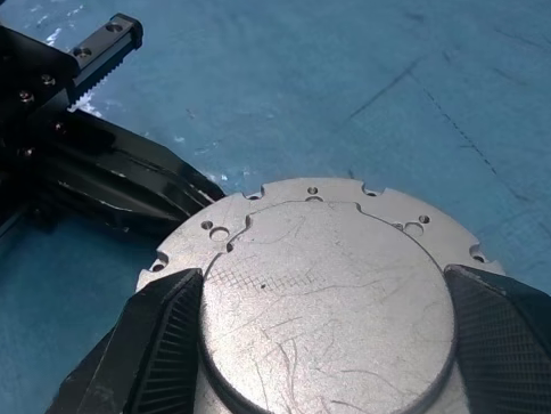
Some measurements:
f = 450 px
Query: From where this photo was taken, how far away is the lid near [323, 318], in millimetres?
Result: 92 mm.
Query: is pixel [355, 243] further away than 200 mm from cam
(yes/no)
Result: No.
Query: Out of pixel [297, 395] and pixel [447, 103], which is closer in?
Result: Pixel [297, 395].
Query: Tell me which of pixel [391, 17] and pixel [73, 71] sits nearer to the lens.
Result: Pixel [73, 71].
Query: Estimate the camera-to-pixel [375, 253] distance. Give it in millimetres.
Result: 103 mm.
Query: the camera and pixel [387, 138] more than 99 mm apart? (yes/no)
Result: Yes.
